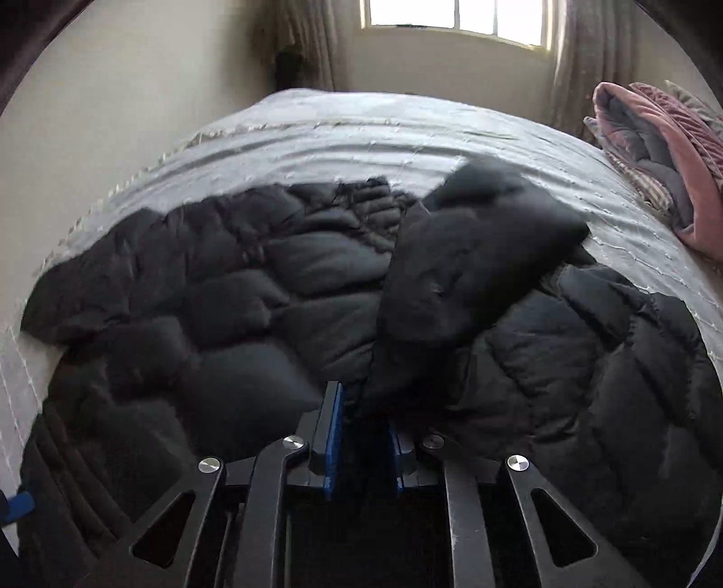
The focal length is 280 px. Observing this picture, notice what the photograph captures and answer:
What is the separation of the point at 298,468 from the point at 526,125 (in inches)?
40.89

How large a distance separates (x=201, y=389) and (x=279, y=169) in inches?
13.03

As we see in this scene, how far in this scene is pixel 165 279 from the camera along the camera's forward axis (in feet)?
0.530

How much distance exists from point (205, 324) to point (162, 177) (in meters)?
0.520

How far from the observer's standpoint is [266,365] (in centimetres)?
12.7

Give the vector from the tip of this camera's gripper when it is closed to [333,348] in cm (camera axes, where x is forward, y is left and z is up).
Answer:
(0.3, 1.5, 2.0)

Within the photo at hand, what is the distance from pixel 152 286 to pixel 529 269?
8.57 inches

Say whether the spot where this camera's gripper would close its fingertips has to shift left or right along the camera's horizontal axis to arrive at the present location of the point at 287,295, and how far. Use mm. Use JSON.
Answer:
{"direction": "left", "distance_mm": 44}

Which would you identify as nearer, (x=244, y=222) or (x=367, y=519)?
(x=367, y=519)

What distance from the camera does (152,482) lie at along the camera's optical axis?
0.085 meters

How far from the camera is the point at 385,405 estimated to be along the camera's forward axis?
4.02 inches

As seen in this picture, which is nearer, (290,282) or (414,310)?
(414,310)

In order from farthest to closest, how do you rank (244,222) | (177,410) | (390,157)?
(390,157), (244,222), (177,410)

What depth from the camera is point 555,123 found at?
1.161m

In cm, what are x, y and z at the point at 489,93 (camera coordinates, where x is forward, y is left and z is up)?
(128.6, -83.9, 146.5)

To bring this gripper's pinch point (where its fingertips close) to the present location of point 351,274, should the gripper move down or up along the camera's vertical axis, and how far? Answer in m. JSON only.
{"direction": "up", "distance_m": 0.059}

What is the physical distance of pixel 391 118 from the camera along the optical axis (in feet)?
1.720

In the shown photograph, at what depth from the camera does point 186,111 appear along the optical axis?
0.951 meters

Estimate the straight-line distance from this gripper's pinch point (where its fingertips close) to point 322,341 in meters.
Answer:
0.032

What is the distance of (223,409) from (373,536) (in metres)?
0.084

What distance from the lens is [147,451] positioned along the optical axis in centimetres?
9.3

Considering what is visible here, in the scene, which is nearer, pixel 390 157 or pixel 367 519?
pixel 367 519

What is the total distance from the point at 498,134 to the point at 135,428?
0.750m

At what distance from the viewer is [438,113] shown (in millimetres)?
597

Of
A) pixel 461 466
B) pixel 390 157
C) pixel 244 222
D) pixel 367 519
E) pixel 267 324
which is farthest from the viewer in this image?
pixel 390 157

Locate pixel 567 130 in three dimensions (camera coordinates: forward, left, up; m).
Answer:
(1.096, -1.261, 1.134)

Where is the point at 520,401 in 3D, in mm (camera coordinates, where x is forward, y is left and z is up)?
(117, -77, -43)
